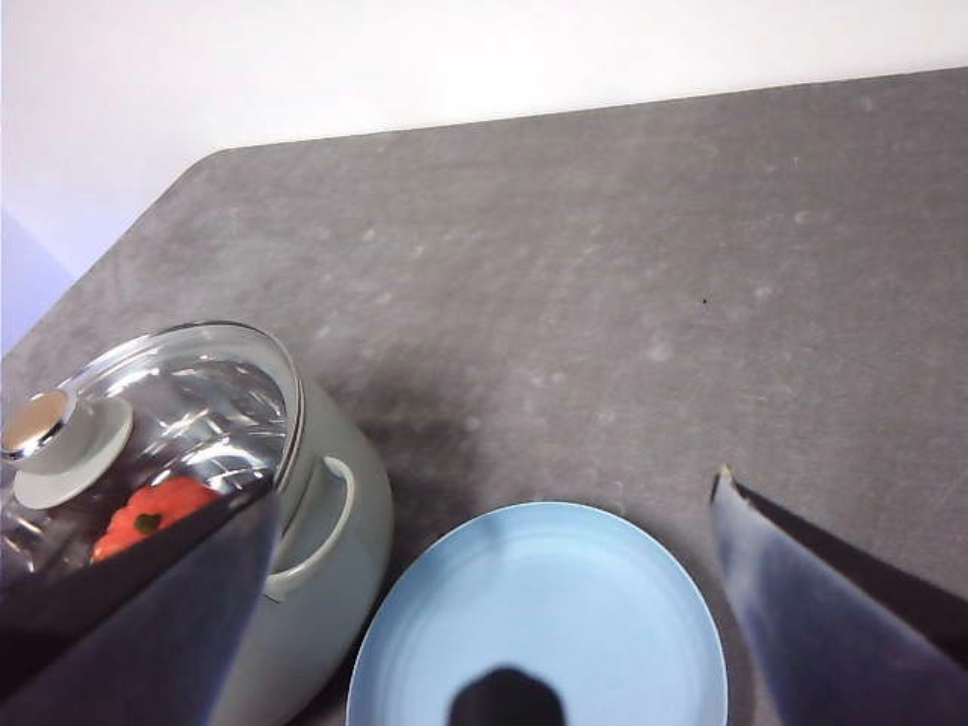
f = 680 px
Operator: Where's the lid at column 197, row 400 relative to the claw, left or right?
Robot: left
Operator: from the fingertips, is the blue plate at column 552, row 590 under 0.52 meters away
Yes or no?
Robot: yes
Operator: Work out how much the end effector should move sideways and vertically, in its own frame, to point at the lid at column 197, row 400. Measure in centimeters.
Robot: 20.4 centimeters left, then 12.2 centimeters down
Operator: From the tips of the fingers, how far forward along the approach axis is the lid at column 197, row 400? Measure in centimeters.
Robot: 31.2 centimeters
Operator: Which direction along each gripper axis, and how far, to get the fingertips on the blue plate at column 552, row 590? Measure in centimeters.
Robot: 3.4 centimeters right, then 19.8 centimeters down, then 20.9 centimeters forward
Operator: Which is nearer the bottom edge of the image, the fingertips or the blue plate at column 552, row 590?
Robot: the blue plate at column 552, row 590
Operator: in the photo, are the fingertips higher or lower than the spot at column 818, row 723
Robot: higher
